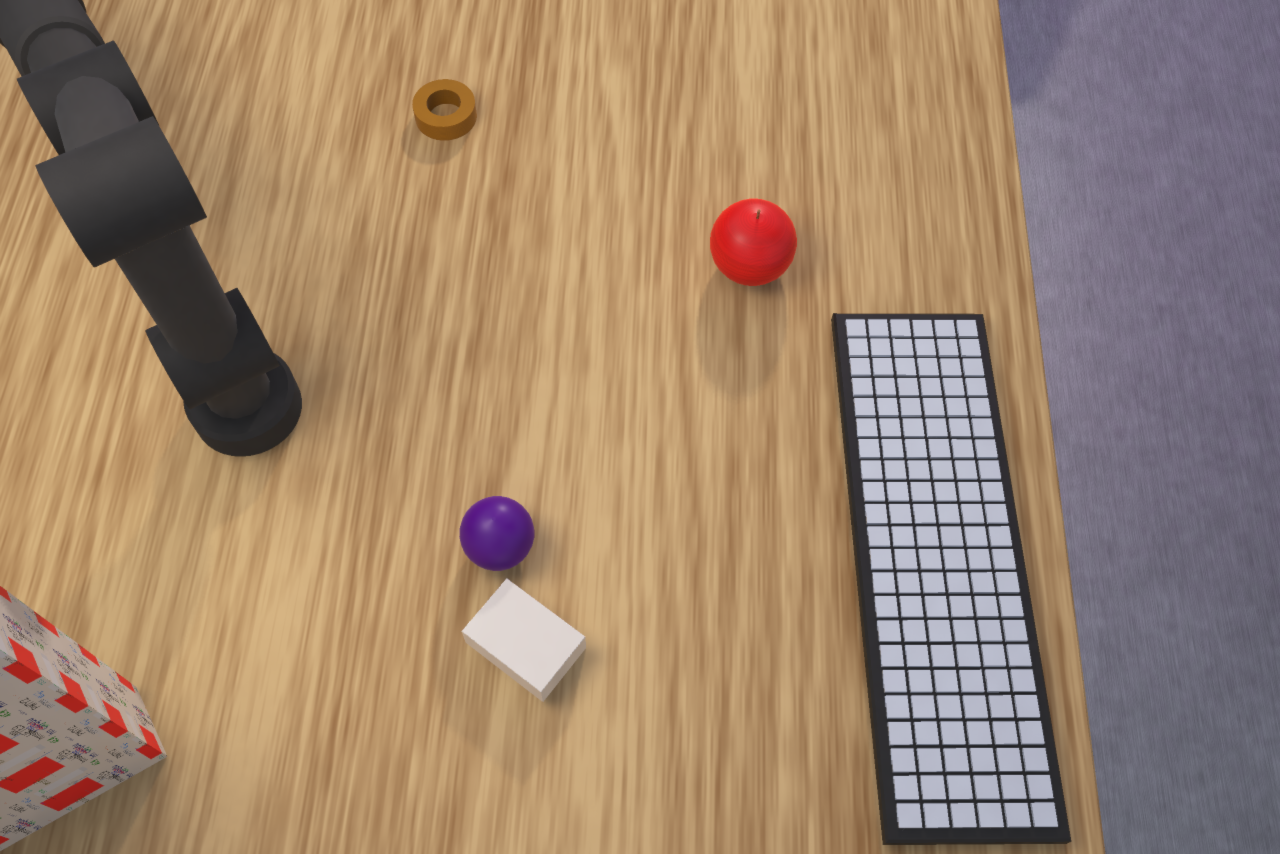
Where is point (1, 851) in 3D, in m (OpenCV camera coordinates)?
(-0.440, 0.293, 0.821)

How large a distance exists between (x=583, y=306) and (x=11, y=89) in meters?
0.60

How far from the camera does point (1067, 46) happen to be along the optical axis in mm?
2338

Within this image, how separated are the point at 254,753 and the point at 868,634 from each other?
456mm

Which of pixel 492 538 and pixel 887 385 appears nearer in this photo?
pixel 492 538

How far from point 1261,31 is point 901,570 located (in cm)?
199.6

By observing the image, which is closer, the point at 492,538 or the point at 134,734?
the point at 134,734

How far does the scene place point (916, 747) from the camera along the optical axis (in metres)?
0.85

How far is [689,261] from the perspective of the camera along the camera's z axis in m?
1.06

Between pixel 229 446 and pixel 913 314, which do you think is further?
pixel 913 314

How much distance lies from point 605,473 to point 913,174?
1.377 feet

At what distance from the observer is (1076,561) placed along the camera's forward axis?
6.047 ft

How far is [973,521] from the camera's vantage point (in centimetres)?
93.2

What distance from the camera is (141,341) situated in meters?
1.01

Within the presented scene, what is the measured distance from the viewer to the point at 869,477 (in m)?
0.95

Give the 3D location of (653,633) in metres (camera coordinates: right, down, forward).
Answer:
(0.010, 0.156, 0.903)

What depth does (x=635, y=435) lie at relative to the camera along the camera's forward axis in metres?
0.98
